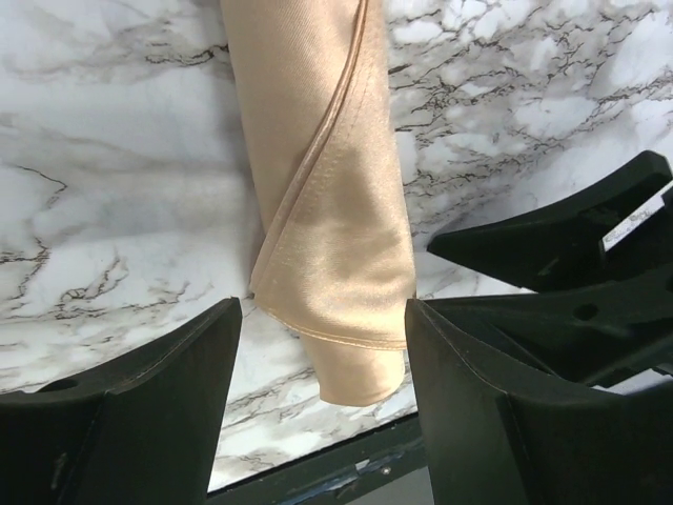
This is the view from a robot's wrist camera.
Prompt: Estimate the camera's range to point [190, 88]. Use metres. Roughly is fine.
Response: I'd say 0.14 m.

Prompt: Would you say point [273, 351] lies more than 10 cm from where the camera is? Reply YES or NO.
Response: YES.

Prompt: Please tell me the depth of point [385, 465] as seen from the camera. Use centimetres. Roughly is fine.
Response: 44 cm from the camera.

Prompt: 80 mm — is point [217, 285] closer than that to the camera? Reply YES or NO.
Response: NO.

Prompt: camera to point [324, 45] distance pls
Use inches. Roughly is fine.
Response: Around 5 in.

